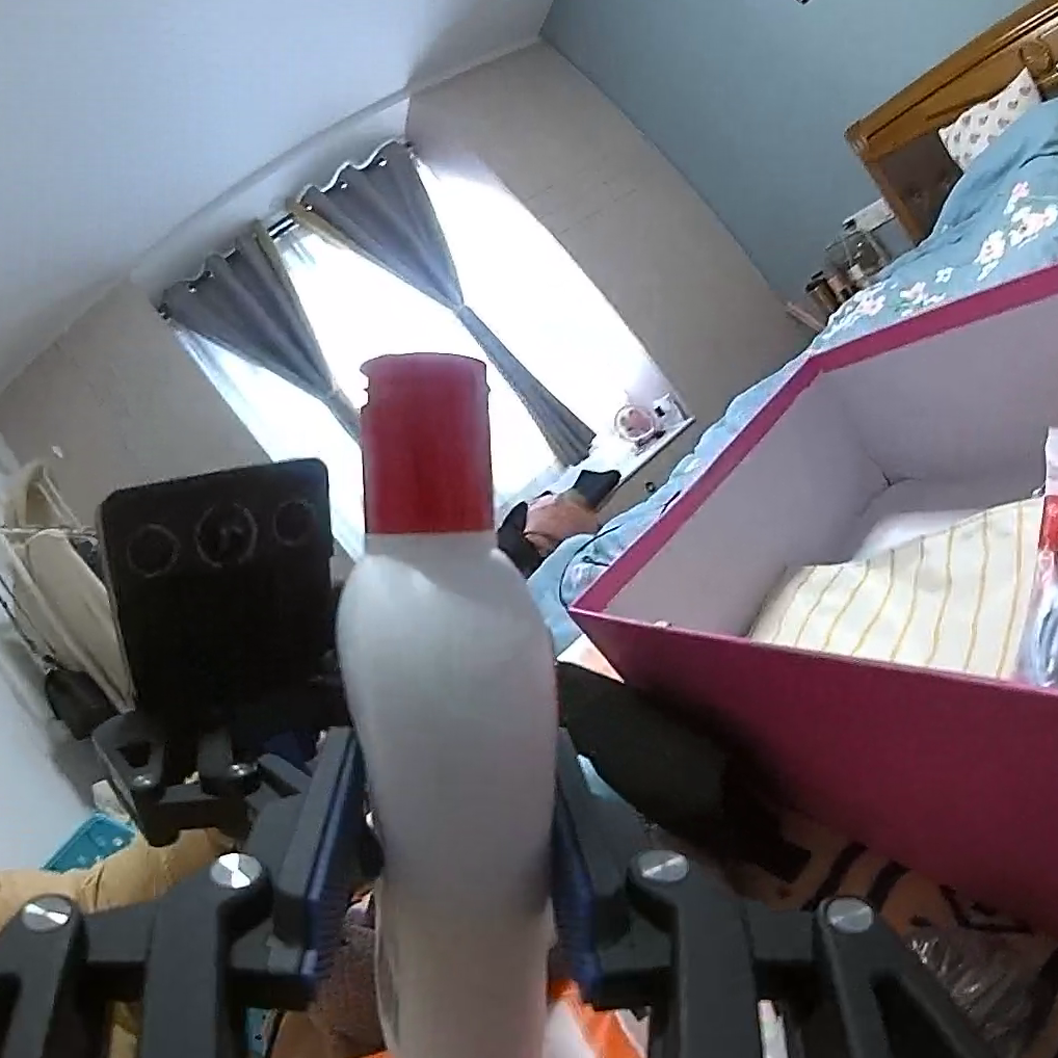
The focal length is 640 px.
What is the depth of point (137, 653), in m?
0.206
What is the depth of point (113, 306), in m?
2.173
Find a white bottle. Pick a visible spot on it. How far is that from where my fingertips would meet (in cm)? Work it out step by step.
Where the fingertips would meet: at (449, 762), depth ≈ 12.9 cm
White bottle: at (444, 641), depth ≈ 8.7 cm
Ahead = object depth − fingertip depth = 8.7 − 12.9 = -4.2 cm
Right of the fingertips ≈ -0.1 cm
Down from the fingertips ≈ -2.9 cm
Straight-line distance = √(ahead² + right² + down²) = √((-4.2)² + (-0.1)² + (-2.9)²) = 5.1 cm
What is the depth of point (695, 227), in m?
2.432
